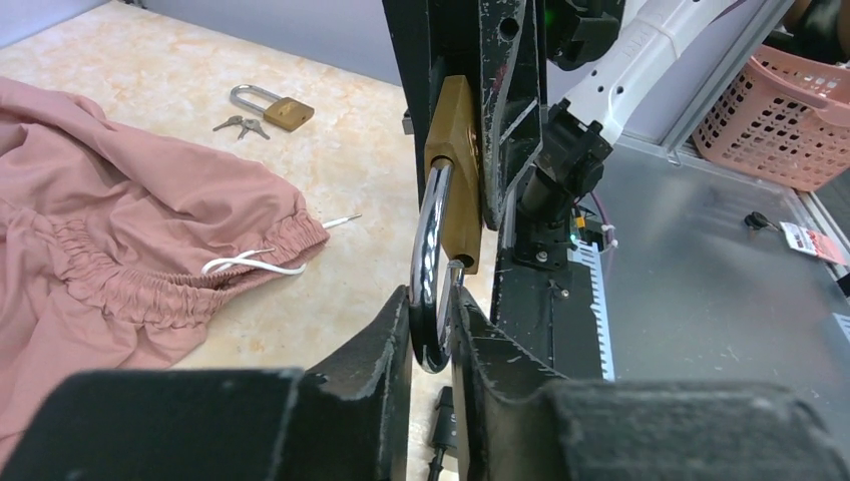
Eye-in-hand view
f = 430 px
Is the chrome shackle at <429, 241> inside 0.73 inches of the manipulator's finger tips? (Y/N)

N.

